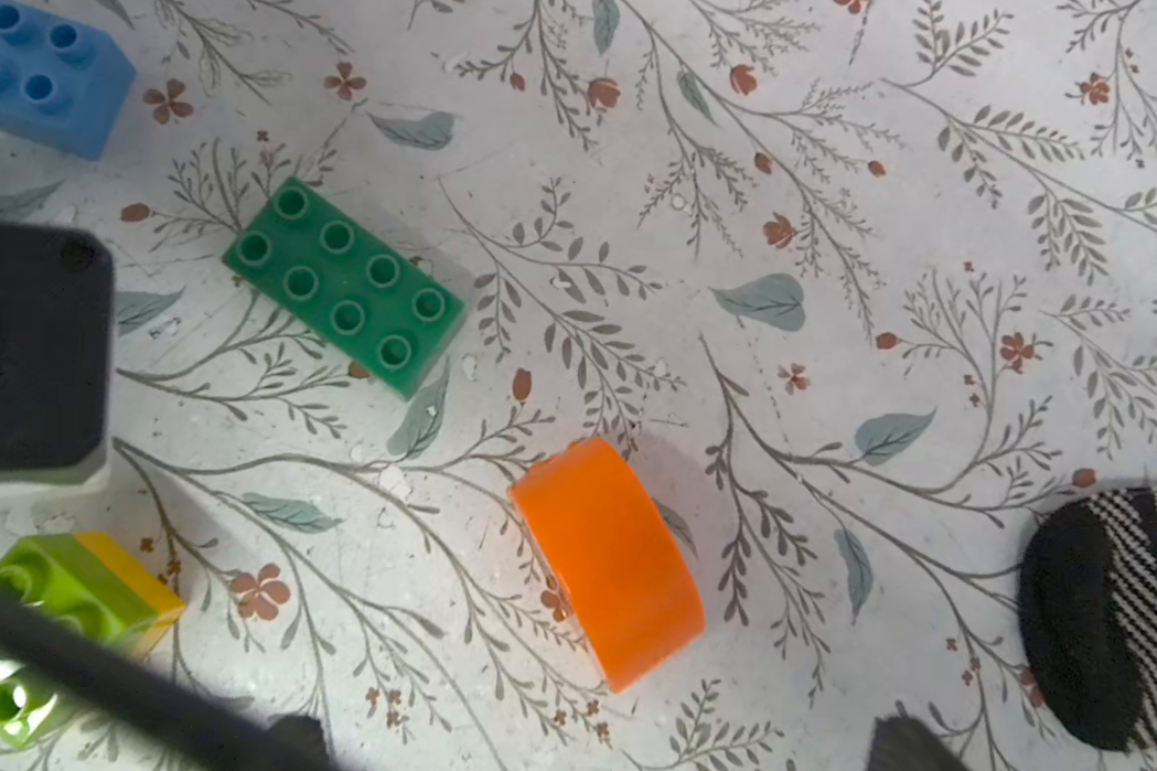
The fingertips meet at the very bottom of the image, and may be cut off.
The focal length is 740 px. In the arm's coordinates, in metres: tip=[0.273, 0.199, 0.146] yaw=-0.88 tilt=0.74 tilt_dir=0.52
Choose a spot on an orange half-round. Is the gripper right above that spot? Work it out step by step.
Orange half-round: pixel (608, 574)
Going straight down, the gripper lands at: (532, 650)
Offset right in the image ≈ 0.017 m
Offset up in the image ≈ 0.021 m
Image right, in the arm's axes = (cos(yaw), sin(yaw)) = (cos(-0.88), sin(-0.88)) = (0.637, -0.771)
Image up, in the arm's axes = (-sin(yaw), cos(yaw)) = (0.771, 0.637)
Move = offset right × image right + offset up × image up = 0.017 × (0.637, -0.771) + 0.021 × (0.771, 0.637) = (0.027, 0.000) m
New position = tip + move = (0.273, 0.199) + (0.027, 0.000) = (0.300, 0.199) m
Distance to move = √(0.027² + 0.000²) = 0.027 m
Lined up (within 0.02 m)? 0.027 ≥ 0.02, so no
